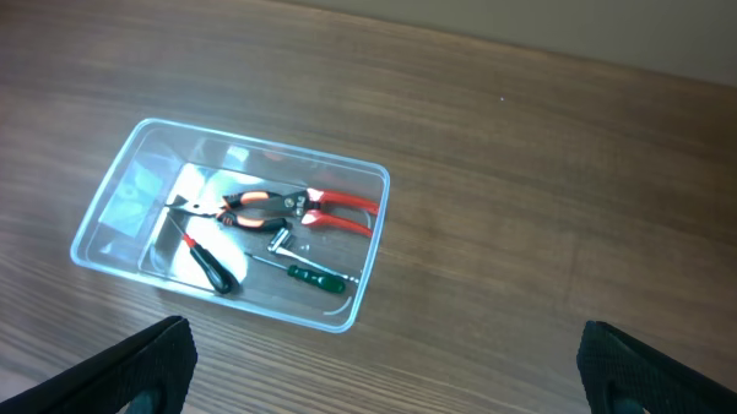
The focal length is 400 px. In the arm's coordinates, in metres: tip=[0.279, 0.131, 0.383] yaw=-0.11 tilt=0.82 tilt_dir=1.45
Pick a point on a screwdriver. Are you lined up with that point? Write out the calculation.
Screwdriver: pixel (325, 281)
Going straight down, the gripper lands at: (385, 353)
Offset right in the image ≈ -0.072 m
Offset up in the image ≈ 0.082 m
Image right, in the arm's axes = (cos(yaw), sin(yaw)) = (cos(-0.11), sin(-0.11)) = (0.994, -0.110)
Image up, in the arm's axes = (-sin(yaw), cos(yaw)) = (0.110, 0.994)
Move = offset right × image right + offset up × image up = -0.072 × (0.994, -0.110) + 0.082 × (0.110, 0.994) = (-0.063, 0.089) m
Goal = tip + move = (0.279, 0.131) + (-0.063, 0.089) = (0.216, 0.220) m
Distance to move = √((-0.063)² + 0.089²) = 0.109 m
Lined up (within 0.02 m)? 0.109 ≥ 0.02, so no
